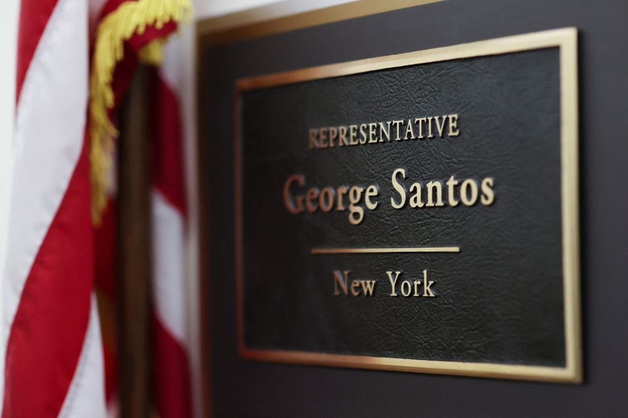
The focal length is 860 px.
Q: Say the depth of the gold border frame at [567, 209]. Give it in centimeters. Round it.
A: Somewhere near 52 centimeters.
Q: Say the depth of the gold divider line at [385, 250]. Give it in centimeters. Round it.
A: Somewhere near 57 centimeters.
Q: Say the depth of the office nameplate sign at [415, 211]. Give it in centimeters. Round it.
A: Somewhere near 56 centimeters.
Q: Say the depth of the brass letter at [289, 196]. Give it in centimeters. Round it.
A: Somewhere near 60 centimeters.
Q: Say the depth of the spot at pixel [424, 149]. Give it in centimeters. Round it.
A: Somewhere near 56 centimeters.
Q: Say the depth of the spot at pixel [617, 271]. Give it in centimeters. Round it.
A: Somewhere near 51 centimeters.
